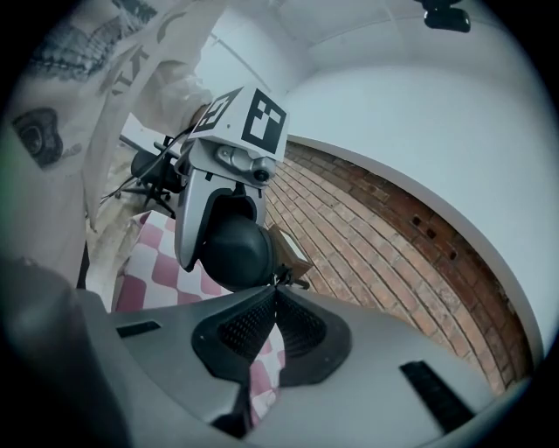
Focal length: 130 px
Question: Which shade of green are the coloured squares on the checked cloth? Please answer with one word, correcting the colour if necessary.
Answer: Pink

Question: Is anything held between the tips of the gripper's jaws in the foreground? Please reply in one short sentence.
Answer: No object is visibly held between the tips, which appear to be closed together.

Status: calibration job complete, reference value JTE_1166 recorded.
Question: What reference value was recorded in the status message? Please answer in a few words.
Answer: The value JTE_1166

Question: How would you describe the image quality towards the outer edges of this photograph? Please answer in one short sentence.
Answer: The corners are dark and the outer areas are blurred and distorted by the wide-angle lens.

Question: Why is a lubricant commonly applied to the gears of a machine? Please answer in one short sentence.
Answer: A lubricant reduces friction and wear between the moving teeth.

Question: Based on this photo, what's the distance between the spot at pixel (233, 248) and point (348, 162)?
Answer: 798 mm

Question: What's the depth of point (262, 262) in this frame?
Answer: 108 mm

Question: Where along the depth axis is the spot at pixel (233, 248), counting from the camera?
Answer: 108 mm

